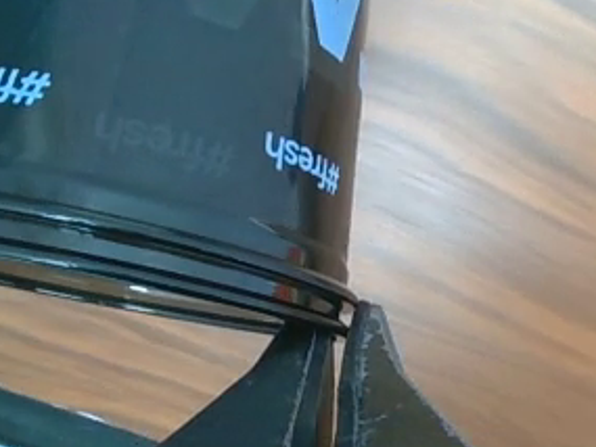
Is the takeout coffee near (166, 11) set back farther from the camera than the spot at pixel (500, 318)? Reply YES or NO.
NO.
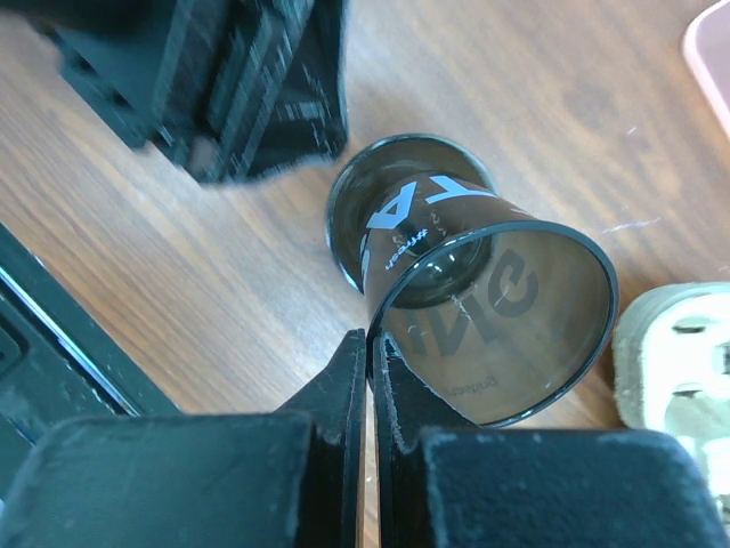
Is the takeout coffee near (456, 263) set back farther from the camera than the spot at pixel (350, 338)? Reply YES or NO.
YES.
